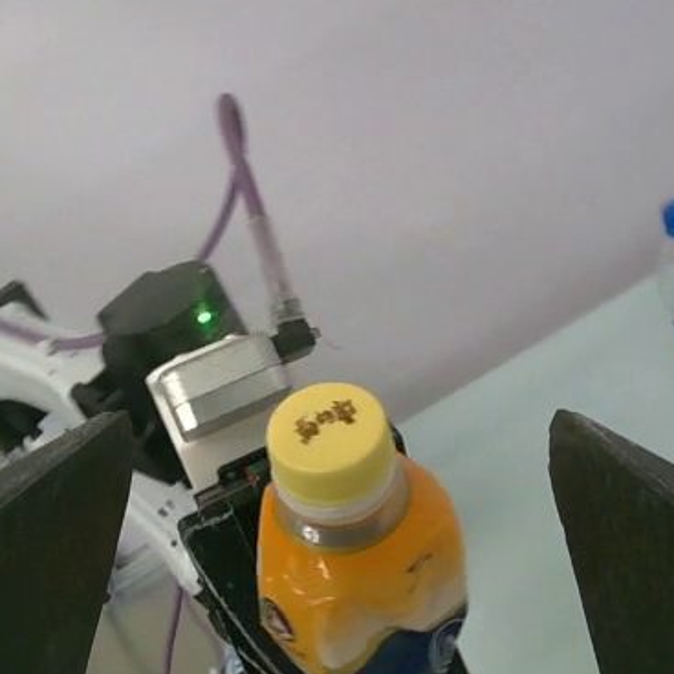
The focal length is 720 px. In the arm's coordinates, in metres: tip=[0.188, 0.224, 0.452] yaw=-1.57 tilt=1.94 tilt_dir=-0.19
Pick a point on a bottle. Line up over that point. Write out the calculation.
Bottle: at (359, 568)
Going straight down, the gripper lands at: (365, 469)
Error right in the image ≈ -0.016 m
Error up in the image ≈ 0.005 m (measured parallel to the ground, though from here the point appears below the landing spot)
Image right, in the arm's axes = (cos(yaw), sin(yaw)) = (cos(-1.57), sin(-1.57)) = (0.001, -1.000)
Image up, in the arm's axes = (-sin(yaw), cos(yaw)) = (1.000, 0.001)
Move = error right × image right + error up × image up = -0.016 × (0.001, -1.000) + 0.005 × (1.000, 0.001) = (0.005, 0.016) m
Goal = tip + move = (0.188, 0.224) + (0.005, 0.016) = (0.193, 0.240) m
Distance to move = √(0.005² + 0.016²) = 0.017 m
Lined up already (within 0.02 m)? 0.017 < 0.02, so yes
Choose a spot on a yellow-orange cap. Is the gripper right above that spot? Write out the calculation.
Yellow-orange cap: at (330, 442)
Going straight down, the gripper lands at: (365, 469)
Error right in the image ≈ -0.007 m
Error up in the image ≈ 0.007 m
Image right, in the arm's axes = (cos(yaw), sin(yaw)) = (cos(-1.57), sin(-1.57)) = (0.001, -1.000)
Image up, in the arm's axes = (-sin(yaw), cos(yaw)) = (1.000, 0.001)
Move = error right × image right + error up × image up = -0.007 × (0.001, -1.000) + 0.007 × (1.000, 0.001) = (0.007, 0.007) m
Goal = tip + move = (0.188, 0.224) + (0.007, 0.007) = (0.195, 0.231) m
Distance to move = √(0.007² + 0.007²) = 0.010 m
Lined up (within 0.02 m)? 0.010 < 0.02, so yes
